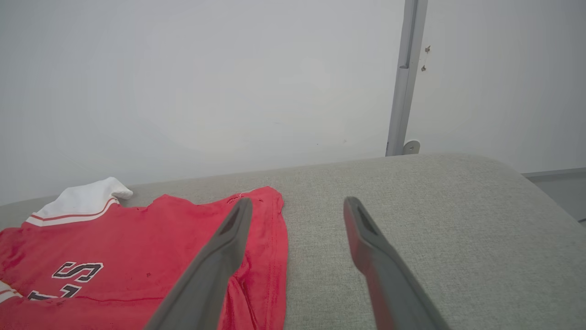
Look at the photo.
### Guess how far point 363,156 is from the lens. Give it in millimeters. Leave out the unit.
589

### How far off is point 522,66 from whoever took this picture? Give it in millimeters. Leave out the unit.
531

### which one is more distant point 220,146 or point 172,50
point 220,146

